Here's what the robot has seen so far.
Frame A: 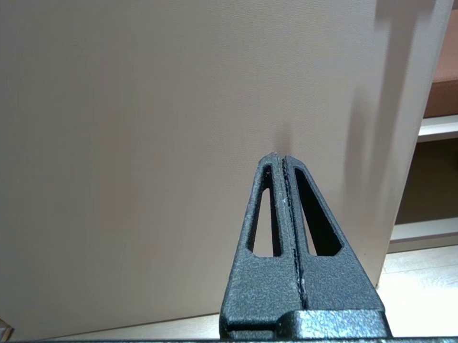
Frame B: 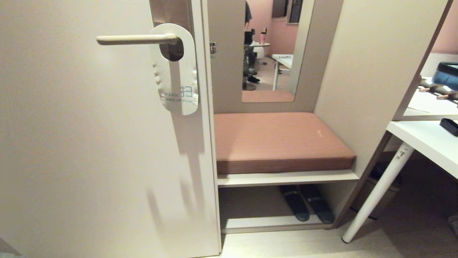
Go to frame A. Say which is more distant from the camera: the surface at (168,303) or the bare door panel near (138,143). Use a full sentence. Seen from the camera, of the surface at (168,303) and the bare door panel near (138,143) the further one is the surface at (168,303).
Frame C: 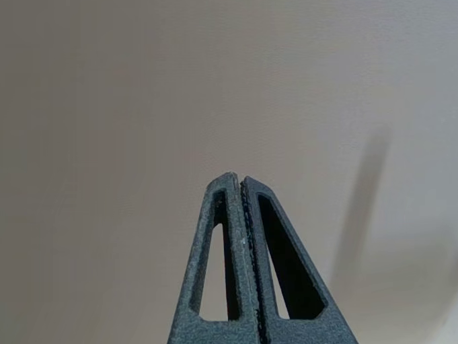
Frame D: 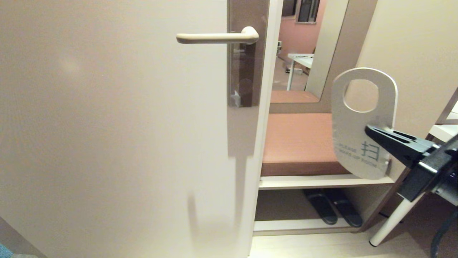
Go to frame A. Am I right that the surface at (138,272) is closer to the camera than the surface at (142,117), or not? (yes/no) No
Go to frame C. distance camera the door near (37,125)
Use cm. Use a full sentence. The door near (37,125) has a depth from the camera of 42 centimetres.
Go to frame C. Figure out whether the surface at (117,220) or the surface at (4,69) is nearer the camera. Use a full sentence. For the surface at (4,69) versus the surface at (117,220), closer to the camera is the surface at (4,69).
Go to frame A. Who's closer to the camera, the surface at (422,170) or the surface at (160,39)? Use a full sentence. Out of the surface at (422,170) and the surface at (160,39), closest to the camera is the surface at (160,39).
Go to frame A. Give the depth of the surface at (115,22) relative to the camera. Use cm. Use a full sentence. The estimated depth of the surface at (115,22) from the camera is 38 centimetres.
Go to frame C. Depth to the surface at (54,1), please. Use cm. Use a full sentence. Relative to the camera, the surface at (54,1) sits at a depth of 36 centimetres.
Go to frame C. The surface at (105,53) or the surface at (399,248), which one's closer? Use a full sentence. The nearer to the camera, of the surface at (399,248) and the surface at (105,53), is the surface at (105,53).
